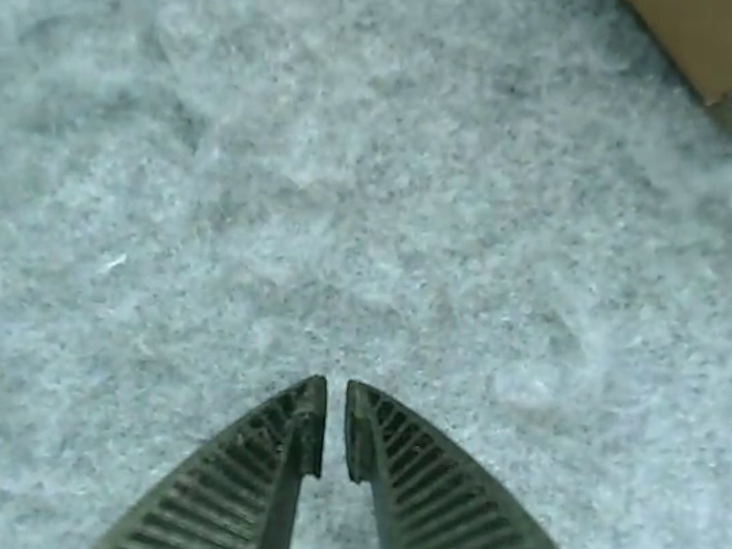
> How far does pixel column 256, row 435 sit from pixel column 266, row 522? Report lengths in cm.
2.1 centimeters
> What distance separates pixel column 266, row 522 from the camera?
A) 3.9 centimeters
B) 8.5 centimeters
B)
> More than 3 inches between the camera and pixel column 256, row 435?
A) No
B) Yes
B)
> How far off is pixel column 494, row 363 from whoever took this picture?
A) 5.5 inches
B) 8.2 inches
A)
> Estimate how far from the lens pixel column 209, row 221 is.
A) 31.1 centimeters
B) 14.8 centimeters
B)
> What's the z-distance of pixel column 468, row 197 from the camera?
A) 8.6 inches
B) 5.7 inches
B)
